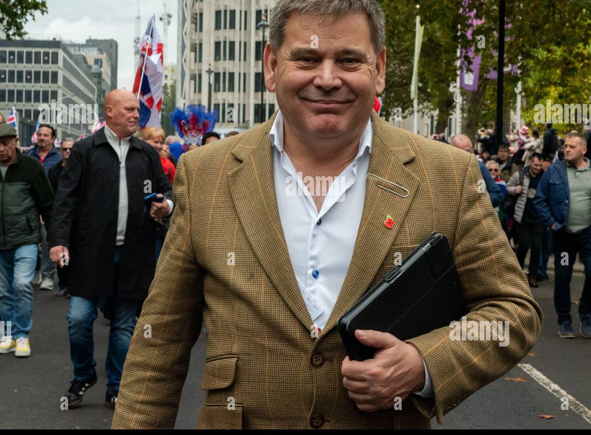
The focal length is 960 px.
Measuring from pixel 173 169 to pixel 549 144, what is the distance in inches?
243

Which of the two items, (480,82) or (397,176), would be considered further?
(480,82)

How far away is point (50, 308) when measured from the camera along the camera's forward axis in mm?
12457

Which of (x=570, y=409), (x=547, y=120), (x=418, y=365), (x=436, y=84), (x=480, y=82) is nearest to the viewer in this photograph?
(x=418, y=365)

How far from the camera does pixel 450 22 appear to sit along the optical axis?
64.3 feet

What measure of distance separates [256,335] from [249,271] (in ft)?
0.53

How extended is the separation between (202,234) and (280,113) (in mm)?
400

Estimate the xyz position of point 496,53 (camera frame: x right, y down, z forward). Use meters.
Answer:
(5.62, -4.60, 26.63)

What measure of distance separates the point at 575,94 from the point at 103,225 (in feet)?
133

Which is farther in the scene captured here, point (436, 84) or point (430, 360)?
point (436, 84)

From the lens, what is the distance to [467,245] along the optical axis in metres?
2.41

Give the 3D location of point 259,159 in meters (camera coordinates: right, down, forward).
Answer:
(-0.10, -0.16, 2.57)

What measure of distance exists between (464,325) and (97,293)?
5037 mm

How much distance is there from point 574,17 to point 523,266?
493 cm

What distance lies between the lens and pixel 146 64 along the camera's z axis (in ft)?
48.8

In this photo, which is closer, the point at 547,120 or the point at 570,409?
the point at 570,409

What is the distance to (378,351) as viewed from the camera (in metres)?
2.21

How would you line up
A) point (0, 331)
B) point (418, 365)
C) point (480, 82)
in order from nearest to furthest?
point (418, 365)
point (0, 331)
point (480, 82)

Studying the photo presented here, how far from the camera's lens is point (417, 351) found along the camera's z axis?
2.26 meters

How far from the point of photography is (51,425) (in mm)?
6688

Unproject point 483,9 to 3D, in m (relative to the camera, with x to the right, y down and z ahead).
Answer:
(3.79, -4.19, 19.14)

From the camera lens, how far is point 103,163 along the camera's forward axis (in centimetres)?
720
